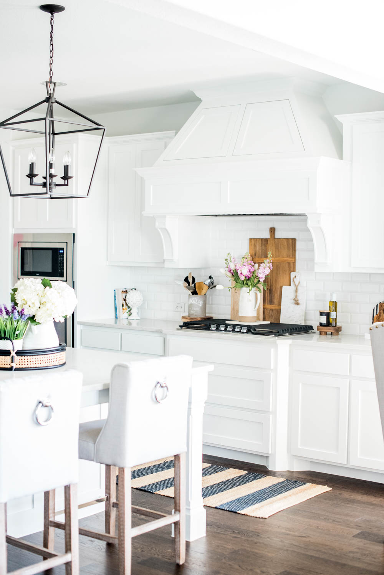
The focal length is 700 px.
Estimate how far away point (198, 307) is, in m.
5.586
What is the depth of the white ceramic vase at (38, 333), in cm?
325.0
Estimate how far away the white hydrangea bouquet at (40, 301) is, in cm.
321.5
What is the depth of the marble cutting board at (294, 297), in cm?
525.8
